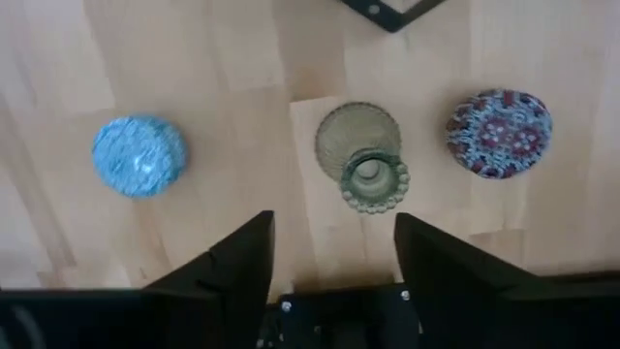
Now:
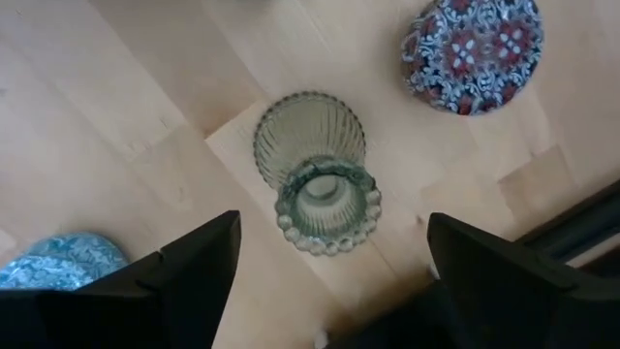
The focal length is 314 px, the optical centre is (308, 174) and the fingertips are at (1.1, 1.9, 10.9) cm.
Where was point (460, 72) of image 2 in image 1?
[486, 143]
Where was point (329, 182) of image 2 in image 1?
[376, 167]
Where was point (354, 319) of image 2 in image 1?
[319, 286]
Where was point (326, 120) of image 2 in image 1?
[384, 131]
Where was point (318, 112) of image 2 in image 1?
[379, 123]
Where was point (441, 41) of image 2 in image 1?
[483, 117]
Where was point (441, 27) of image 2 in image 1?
[487, 109]
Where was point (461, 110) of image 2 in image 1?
[474, 168]
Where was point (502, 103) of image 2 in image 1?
[501, 177]
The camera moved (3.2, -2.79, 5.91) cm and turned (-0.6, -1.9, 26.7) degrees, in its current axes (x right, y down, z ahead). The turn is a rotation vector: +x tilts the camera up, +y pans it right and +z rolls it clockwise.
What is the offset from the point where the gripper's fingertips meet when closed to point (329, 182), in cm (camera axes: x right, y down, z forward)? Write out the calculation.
Match in image 1: (376, 167)
Lens distortion: small
With the camera's turn undone = (376, 167) rotated by (0.6, 1.9, -26.7) degrees = (375, 131)
Shift in y = 131 − 182 = -51 px
Pixels from centre = 131 − 174 = -43 px
Depth = (focal length × move down − pixels from centre × move ahead) ÷ shift = (314 × (-2.79) − (-43) × 5.91) ÷ (-51) = (-876.06 − (-254.13)) ÷ (-51) = -621.93 ÷ (-51) = 12.2 cm
Right of the camera = (x − centre x) × depth ÷ focal length = (329 − 308) × 12.2 ÷ 314 = 0.8 cm
Down from the camera = (y − centre y) × depth ÷ focal length = (182 − 174) × 12.2 ÷ 314 = 0.3 cm
Offset = (right, down, depth) − fingertips = (0.8, 0.3, 12.2) − (1.1, 1.9, 10.9) = (-0.3, -1.6, 1.3) cm
Between the fingers? no
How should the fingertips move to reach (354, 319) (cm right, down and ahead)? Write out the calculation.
Match in image 1: (319, 286)
Lens distortion: small
With the camera's turn undone = (319, 286) rotated by (0.6, 1.9, -26.7) degrees = (378, 264)
Shift in y = 264 − 319 = -55 px
Pixels from centre = 264 − 174 = 90 px
Depth = (focal length × move down − pixels from centre × move ahead) ÷ shift = (314 × (-2.79) − 90 × 5.91) ÷ (-55) = (-876.06 − 531.9) ÷ (-55) = -1407.96 ÷ (-55) = 25.6 cm
Right of the camera = (x − centre x) × depth ÷ focal length = (354 − 308) × 25.6 ÷ 314 = 3.8 cm
Down from the camera = (y − centre y) × depth ÷ focal length = (319 − 174) × 25.6 ÷ 314 = 11.8 cm
Offset = (right, down, depth) − fingertips = (3.8, 11.8, 25.6) − (1.1, 1.9, 10.9) = (2.7, 9.9, 14.7) cm
Between the fingers? no
